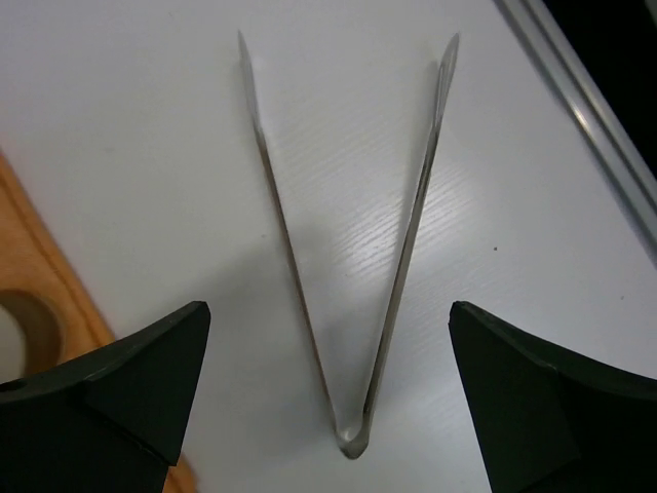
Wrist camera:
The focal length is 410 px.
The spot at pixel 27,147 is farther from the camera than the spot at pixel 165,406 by 15.4 cm.
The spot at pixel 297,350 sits 26.7 cm from the camera.
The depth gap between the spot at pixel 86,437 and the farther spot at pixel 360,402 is 19.2 cm.
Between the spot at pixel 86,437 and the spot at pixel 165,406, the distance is 3.6 cm.
